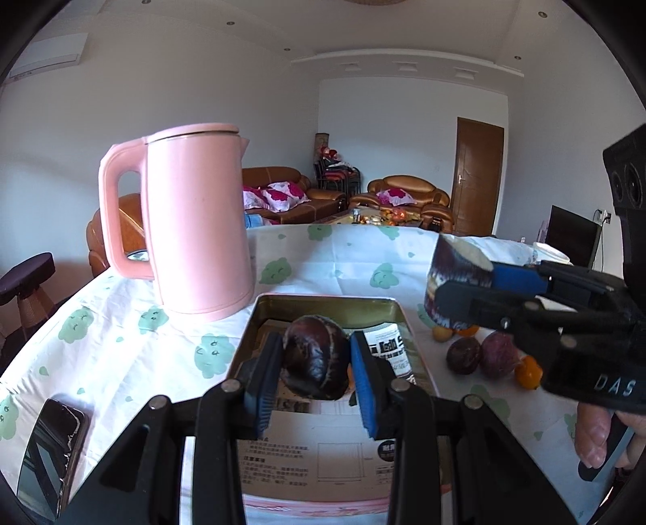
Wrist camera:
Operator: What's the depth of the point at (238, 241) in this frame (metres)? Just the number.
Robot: 0.290
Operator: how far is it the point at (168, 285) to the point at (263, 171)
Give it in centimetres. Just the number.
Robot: 308.6
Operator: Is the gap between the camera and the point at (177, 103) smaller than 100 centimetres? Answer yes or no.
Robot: No.
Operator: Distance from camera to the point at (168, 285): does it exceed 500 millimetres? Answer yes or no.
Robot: No.
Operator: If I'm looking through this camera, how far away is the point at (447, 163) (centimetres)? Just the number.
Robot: 344.5
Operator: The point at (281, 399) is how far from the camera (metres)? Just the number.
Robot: 0.186
